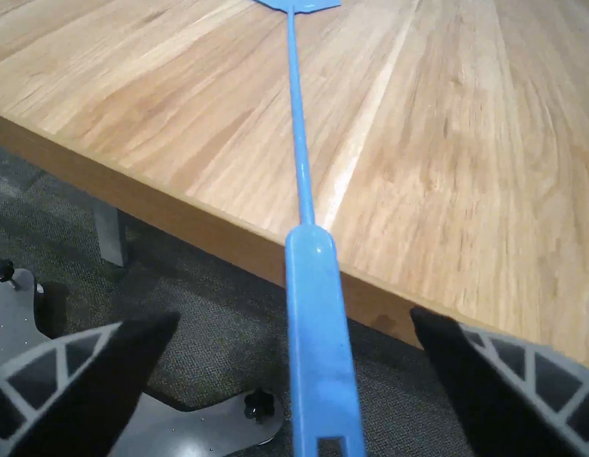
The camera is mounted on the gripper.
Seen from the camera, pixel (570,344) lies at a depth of 14 cm.
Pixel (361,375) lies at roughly 86 cm from the camera.
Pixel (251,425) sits 70 cm from the camera.
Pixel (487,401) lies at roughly 8 cm from the camera.
